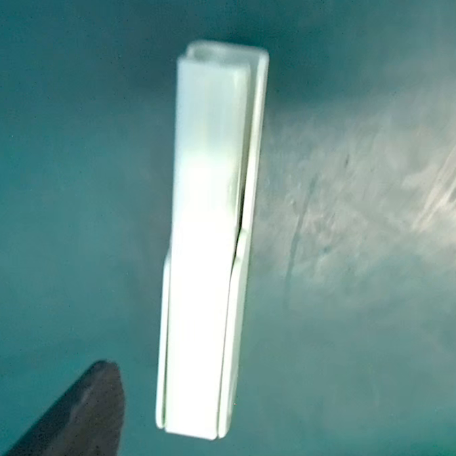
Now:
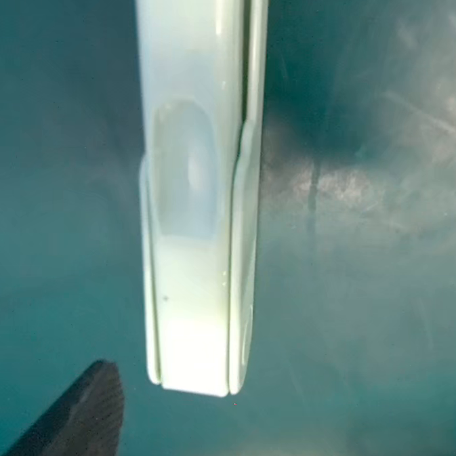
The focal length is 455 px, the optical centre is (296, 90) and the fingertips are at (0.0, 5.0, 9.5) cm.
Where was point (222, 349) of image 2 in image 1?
[215, 401]
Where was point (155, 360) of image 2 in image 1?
[162, 408]
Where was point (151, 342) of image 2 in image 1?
[160, 393]
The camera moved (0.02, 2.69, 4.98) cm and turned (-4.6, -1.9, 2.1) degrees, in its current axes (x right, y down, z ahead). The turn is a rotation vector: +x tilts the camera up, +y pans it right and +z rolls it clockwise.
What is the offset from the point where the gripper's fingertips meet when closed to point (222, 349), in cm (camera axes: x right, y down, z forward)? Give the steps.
In image 1: (215, 401)
Lens distortion: small
Corrected for the turn = (215, 401) rotated by (4.6, 1.9, -2.1) degrees = (244, 351)
Disparity in x = 244 - 222 = 22 px
Pixels from centre = 244 - 296 = -52 px
Depth = (focal length · move right - pixels from centre · move ahead) / disparity = (455 · 0.02 - (-52) · 4.98) / 22 = (9.1 - (-258.96)) / 22 = 268.06 / 22 = 12.2 cm
Right of the camera ≈ -2.0 cm
Down from the camera ≈ 6.5 cm
Offset = (right, down, depth) - fingertips = (-2.0, 6.5, 12.2) - (0.0, 5.0, 9.5) = (-2.0, 1.5, 2.7) cm
Would closing now pinch that exact spot? no
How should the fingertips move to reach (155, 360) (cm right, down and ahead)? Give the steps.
In image 1: (162, 408)
Lens distortion: small
Corrected for the turn = (162, 408) rotated by (4.6, 1.9, -2.1) degrees = (195, 358)
Disparity in x = 195 - 155 = 40 px
Pixels from centre = 195 - 296 = -101 px
Depth = (focal length · move right - pixels from centre · move ahead) / disparity = (455 · 0.02 - (-101) · 4.98) / 40 = (9.1 - (-502.98)) / 40 = 512.08 / 40 = 12.8 cm
Right of the camera ≈ -4.0 cm
Down from the camera ≈ 7.1 cm
Offset = (right, down, depth) - fingertips = (-4.0, 7.1, 12.8) - (0.0, 5.0, 9.5) = (-4.0, 2.1, 3.3) cm
Would closing now pinch that exact spot? no
